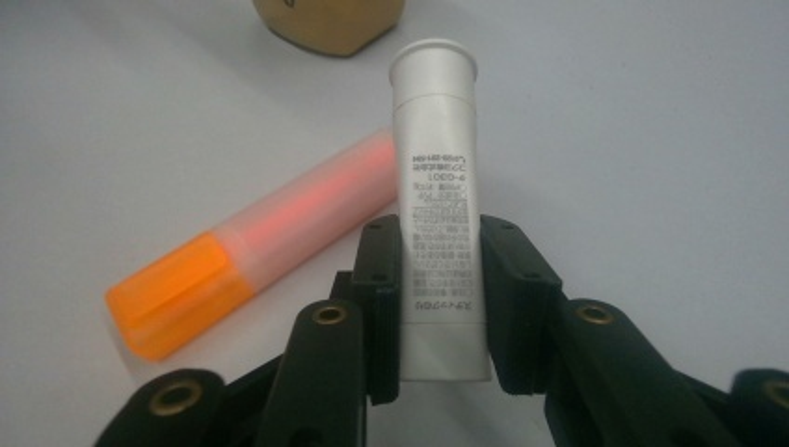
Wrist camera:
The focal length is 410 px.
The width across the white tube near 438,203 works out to 16 millimeters.
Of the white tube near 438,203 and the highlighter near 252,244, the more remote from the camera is the highlighter.
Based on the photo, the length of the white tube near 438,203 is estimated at 75 millimeters.
